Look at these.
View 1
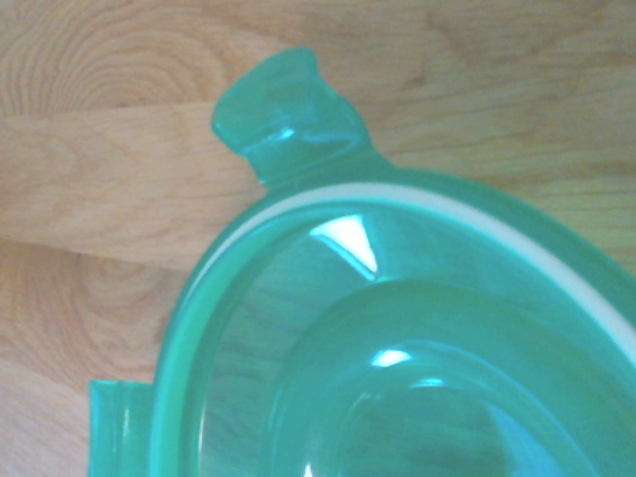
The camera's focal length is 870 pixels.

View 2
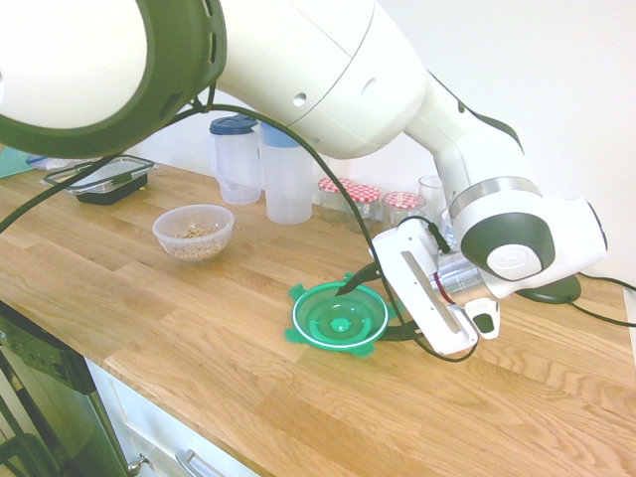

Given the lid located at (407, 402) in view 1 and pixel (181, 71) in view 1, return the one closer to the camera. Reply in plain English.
Between the lid located at (407, 402) in view 1 and pixel (181, 71) in view 1, the lens is nearest to the lid located at (407, 402) in view 1.

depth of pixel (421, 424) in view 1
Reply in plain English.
The distance between the camera and pixel (421, 424) in view 1 comes out to 19.3 centimetres.

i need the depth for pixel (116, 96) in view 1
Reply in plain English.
Pixel (116, 96) in view 1 has a depth from the camera of 28.9 centimetres.

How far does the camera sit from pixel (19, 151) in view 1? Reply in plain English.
The distance between the camera and pixel (19, 151) in view 1 comes out to 34.6 centimetres.

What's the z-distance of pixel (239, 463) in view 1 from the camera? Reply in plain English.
Pixel (239, 463) in view 1 is at a depth of 24.0 centimetres.

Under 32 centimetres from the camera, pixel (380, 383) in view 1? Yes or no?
Yes

